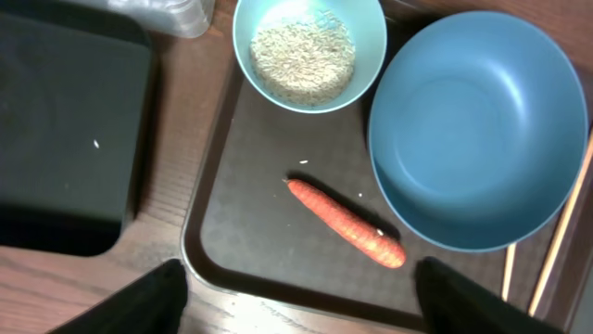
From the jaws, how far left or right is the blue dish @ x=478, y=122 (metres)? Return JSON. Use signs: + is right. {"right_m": 0.179}
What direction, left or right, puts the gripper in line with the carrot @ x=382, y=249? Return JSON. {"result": "right"}
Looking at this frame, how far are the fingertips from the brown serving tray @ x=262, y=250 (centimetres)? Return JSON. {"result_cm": 19.7}
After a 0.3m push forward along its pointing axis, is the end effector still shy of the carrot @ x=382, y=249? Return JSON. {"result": false}
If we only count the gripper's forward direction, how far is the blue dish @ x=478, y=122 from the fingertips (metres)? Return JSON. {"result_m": 0.217}
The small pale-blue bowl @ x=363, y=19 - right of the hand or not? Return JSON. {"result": true}
